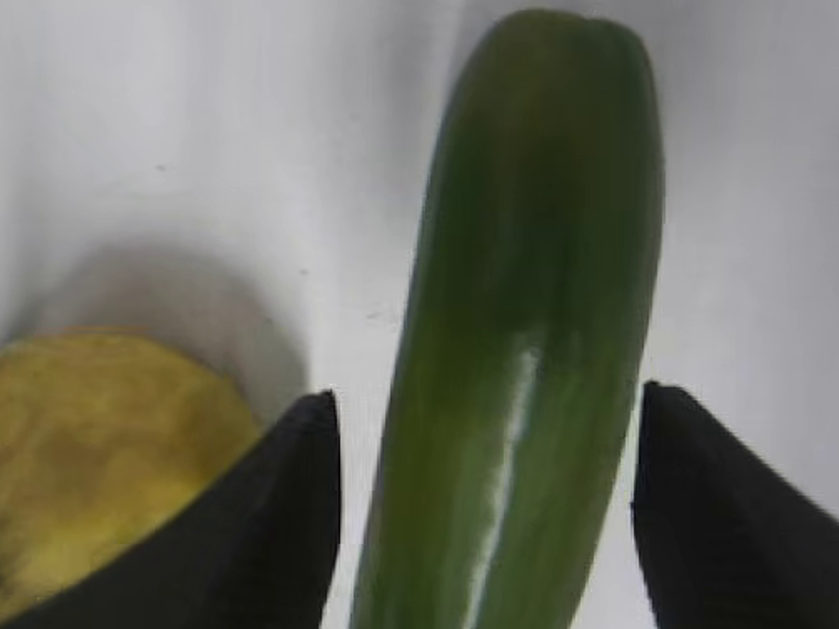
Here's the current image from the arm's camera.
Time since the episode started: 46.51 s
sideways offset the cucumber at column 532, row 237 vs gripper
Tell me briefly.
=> 0.3 in to the right, approximately.
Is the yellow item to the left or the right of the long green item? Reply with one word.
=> Left
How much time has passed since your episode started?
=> 46.51 s have passed since the episode started.
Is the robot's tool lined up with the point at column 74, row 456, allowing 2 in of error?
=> no
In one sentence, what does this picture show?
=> It shows a long green vegetable between two dark gripper fingers on a white surface, with a rounded yellow item at the left.
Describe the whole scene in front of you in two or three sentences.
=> A long, glossy dark green vegetable that looks like a cucumber or zucchini lies on a white surface, between the two dark fingers of my gripper. To its left is a rounded yellow item with brownish patches, partly cut off by the edge of the view and partly hidden by a finger.
